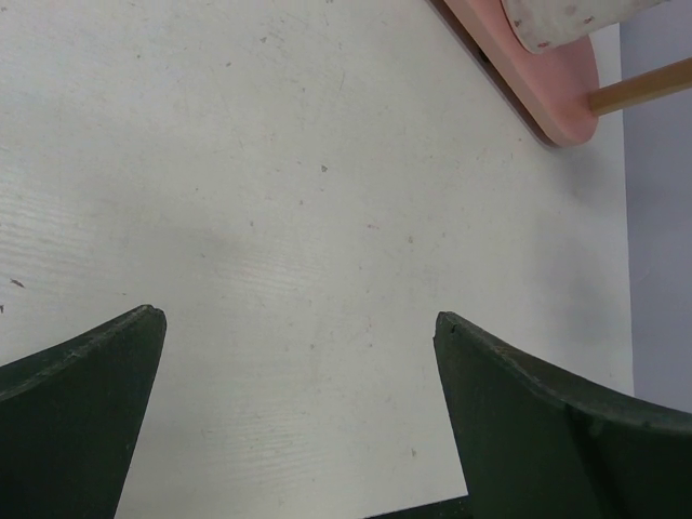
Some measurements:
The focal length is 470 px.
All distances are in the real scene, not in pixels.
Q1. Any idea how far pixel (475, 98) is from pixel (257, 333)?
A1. 31.4 centimetres.

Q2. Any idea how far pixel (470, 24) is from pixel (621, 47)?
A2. 53.3 centimetres.

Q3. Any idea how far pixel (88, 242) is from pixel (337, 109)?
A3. 18.6 centimetres.

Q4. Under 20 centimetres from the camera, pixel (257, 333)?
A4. No.

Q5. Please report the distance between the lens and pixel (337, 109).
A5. 31.9 centimetres.

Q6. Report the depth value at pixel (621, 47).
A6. 79.5 centimetres.

